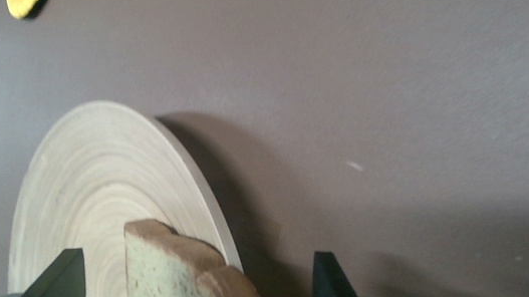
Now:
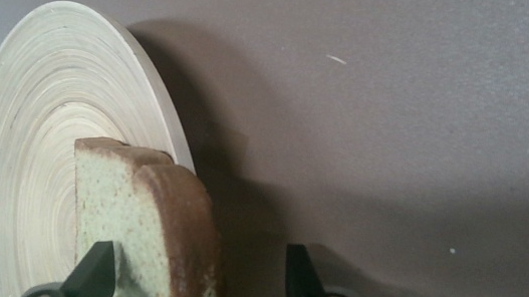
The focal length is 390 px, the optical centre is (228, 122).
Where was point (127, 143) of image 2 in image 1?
[173, 228]
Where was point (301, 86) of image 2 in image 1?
[325, 185]
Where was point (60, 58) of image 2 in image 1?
[106, 146]
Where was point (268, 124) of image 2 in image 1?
[298, 216]
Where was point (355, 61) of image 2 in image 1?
[371, 169]
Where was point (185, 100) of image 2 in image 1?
[221, 187]
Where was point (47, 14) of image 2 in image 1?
[96, 110]
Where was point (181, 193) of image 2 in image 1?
[238, 296]
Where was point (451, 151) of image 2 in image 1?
[455, 252]
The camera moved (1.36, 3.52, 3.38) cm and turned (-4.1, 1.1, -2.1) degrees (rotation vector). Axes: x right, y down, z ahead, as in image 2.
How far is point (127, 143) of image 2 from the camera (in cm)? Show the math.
Same point in image 1: (173, 228)
Lens distortion: small
With the camera's turn undone = (173, 228) rotated by (4.1, -1.1, 2.1) degrees = (163, 197)
Shift in y = 197 - 143 = 54 px
Pixels from centre = 197 - 122 = 75 px
Depth = (focal length * move down - pixels from centre * move ahead) / shift = (390 * 3.52 - 75 * 3.38) / 54 = (1372.8 - 253.5) / 54 = 1119.3 / 54 = 20.7 cm
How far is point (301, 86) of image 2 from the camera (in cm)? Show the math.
Same point in image 1: (325, 185)
Lens distortion: small
With the camera's turn undone = (325, 185) rotated by (4.1, -1.1, 2.1) degrees = (314, 160)
Shift in y = 160 - 86 = 74 px
Pixels from centre = 160 - 122 = 38 px
Depth = (focal length * move down - pixels from centre * move ahead) / shift = (390 * 3.52 - 38 * 3.38) / 74 = (1372.8 - 128.44) / 74 = 1244.36 / 74 = 16.8 cm
